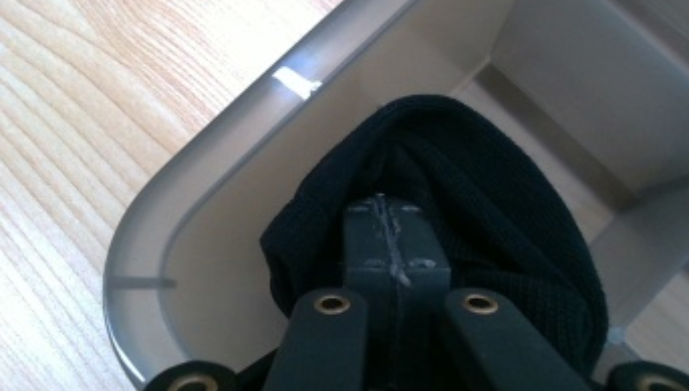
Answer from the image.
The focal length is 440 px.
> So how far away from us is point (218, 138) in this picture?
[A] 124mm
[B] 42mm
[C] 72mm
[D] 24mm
[C] 72mm
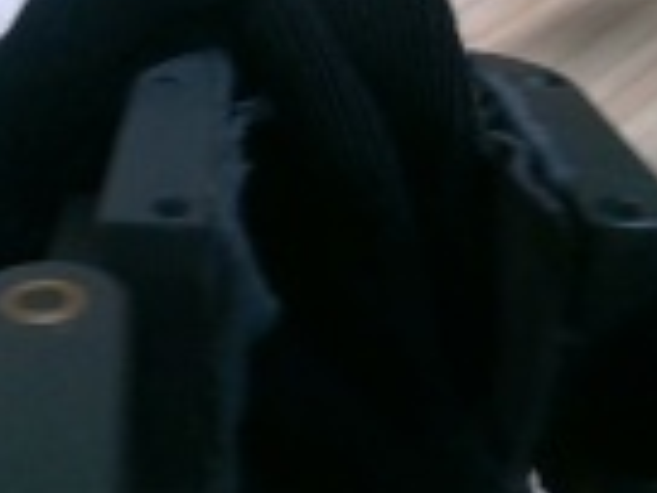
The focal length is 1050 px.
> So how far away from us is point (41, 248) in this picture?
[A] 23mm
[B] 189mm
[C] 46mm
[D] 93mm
[D] 93mm
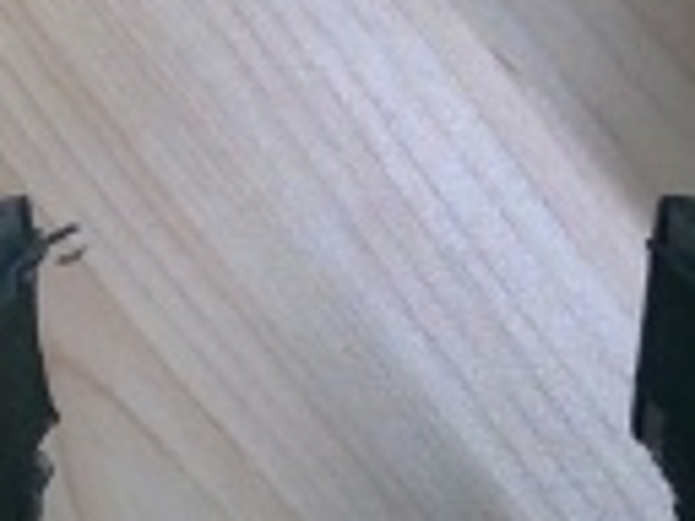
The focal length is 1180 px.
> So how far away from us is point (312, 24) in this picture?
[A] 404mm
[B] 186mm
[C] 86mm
[B] 186mm
